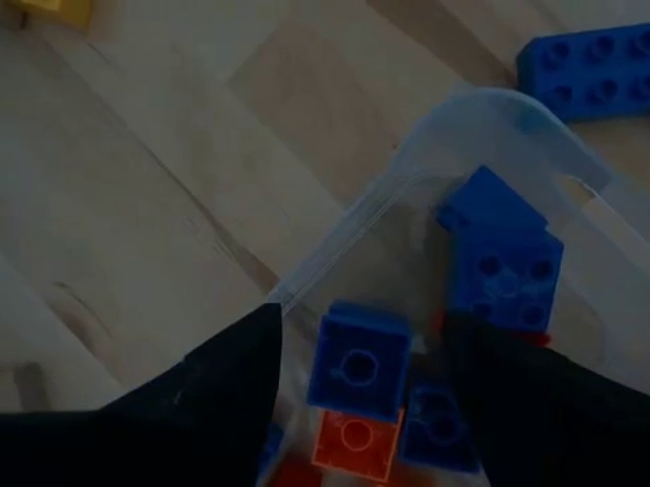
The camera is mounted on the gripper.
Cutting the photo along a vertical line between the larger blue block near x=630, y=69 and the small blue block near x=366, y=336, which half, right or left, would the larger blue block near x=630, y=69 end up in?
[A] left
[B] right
B
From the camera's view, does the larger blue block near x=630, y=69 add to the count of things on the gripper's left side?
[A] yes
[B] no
B
